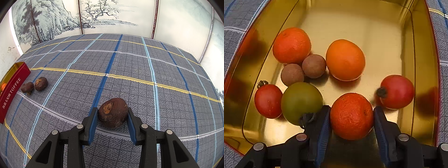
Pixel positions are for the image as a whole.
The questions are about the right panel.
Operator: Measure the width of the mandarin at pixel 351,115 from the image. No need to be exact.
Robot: roughly 0.03 m
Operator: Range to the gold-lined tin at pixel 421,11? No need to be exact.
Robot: Estimated at 0.15 m.
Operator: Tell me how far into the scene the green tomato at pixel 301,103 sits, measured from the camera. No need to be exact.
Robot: Close to 0.10 m.
